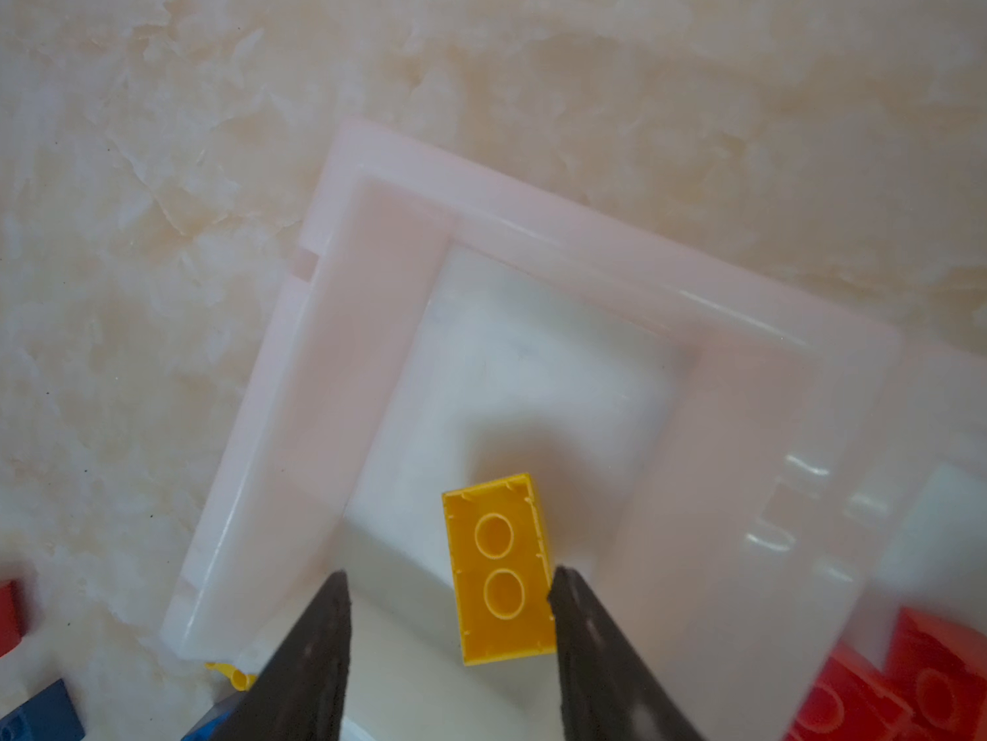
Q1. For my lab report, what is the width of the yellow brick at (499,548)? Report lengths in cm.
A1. 3.3 cm

